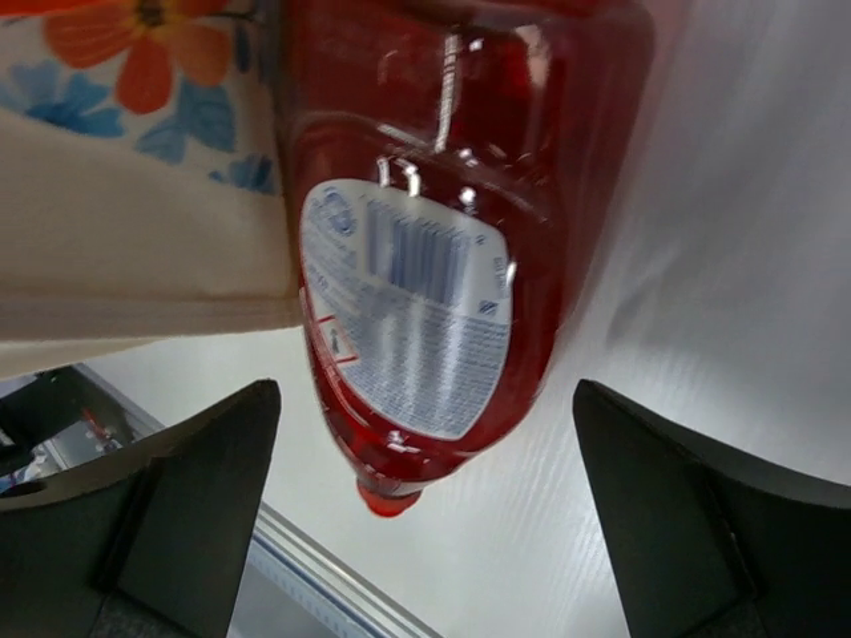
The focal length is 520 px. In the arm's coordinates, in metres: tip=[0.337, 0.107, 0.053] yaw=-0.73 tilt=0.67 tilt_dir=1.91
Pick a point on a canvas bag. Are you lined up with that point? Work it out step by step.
Canvas bag: pixel (142, 219)
Going straight down, the gripper lands at: (424, 392)
Error right in the image ≈ -0.073 m
Error up in the image ≈ 0.045 m
Image right, in the arm's axes = (cos(yaw), sin(yaw)) = (cos(-0.73), sin(-0.73)) = (0.745, -0.667)
Image up, in the arm's axes = (-sin(yaw), cos(yaw)) = (0.667, 0.745)
Move = error right × image right + error up × image up = -0.073 × (0.745, -0.667) + 0.045 × (0.667, 0.745) = (-0.024, 0.082) m
Goal = tip + move = (0.337, 0.107) + (-0.024, 0.082) = (0.313, 0.189) m
Distance to move = √((-0.024)² + 0.082²) = 0.085 m
Lined up (within 0.02 m)? 0.085 ≥ 0.02, so no
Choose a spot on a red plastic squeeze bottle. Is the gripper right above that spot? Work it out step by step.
Red plastic squeeze bottle: pixel (456, 129)
Going straight down, the gripper lands at: (424, 392)
Error right in the image ≈ 0.010 m
Error up in the image ≈ 0.073 m
Image right, in the arm's axes = (cos(yaw), sin(yaw)) = (cos(-0.73), sin(-0.73)) = (0.745, -0.667)
Image up, in the arm's axes = (-sin(yaw), cos(yaw)) = (0.667, 0.745)
Move = error right × image right + error up × image up = 0.010 × (0.745, -0.667) + 0.073 × (0.667, 0.745) = (0.056, 0.048) m
Goal = tip + move = (0.337, 0.107) + (0.056, 0.048) = (0.393, 0.155) m
Distance to move = √(0.056² + 0.048²) = 0.074 m
Lined up (within 0.02 m)? 0.074 ≥ 0.02, so no
